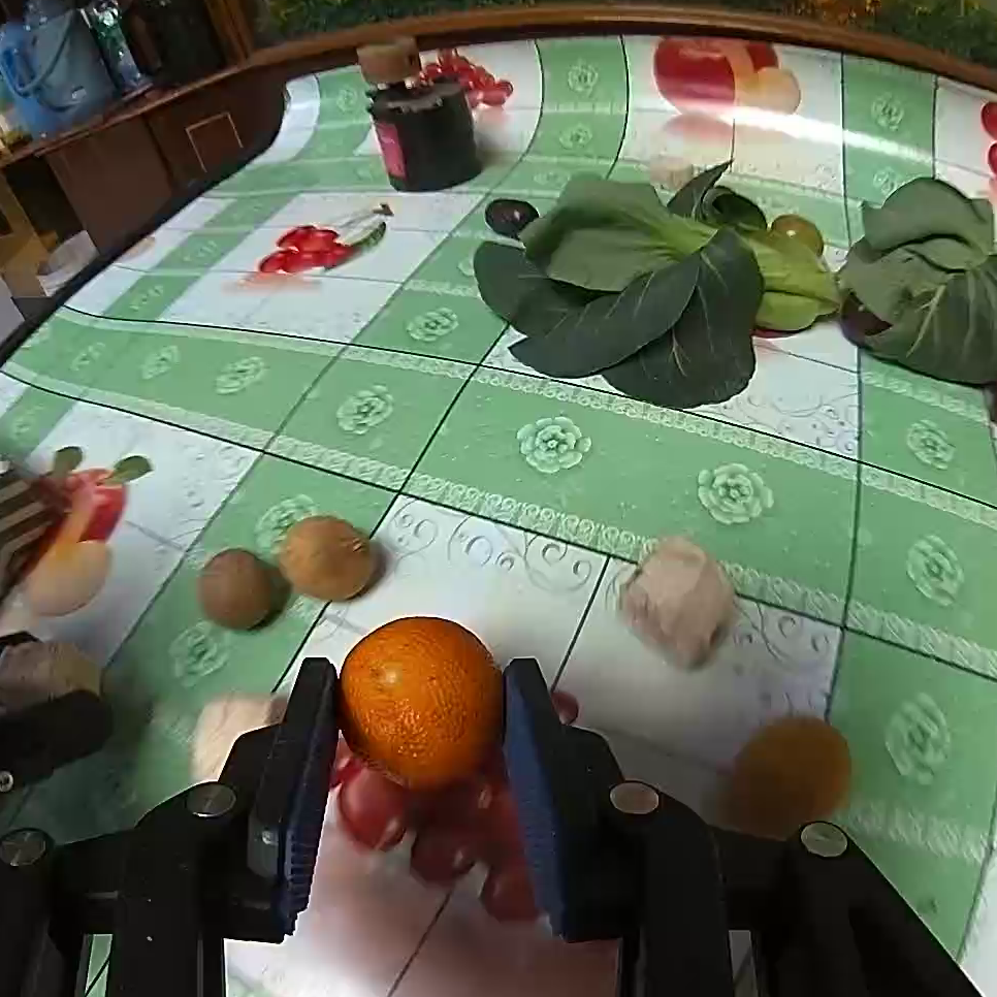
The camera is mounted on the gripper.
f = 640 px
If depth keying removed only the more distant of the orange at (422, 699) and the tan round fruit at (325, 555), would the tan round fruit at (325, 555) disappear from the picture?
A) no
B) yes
B)
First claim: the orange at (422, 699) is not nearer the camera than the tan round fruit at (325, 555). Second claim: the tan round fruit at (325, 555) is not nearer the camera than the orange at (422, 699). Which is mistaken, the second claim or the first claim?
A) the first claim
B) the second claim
A)
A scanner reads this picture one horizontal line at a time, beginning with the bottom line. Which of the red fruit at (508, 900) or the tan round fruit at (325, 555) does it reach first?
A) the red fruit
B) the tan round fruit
A)
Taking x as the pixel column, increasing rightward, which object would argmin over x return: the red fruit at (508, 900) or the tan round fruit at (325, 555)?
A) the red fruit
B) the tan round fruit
B)
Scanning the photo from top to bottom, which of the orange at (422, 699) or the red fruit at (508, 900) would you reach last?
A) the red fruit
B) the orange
A)
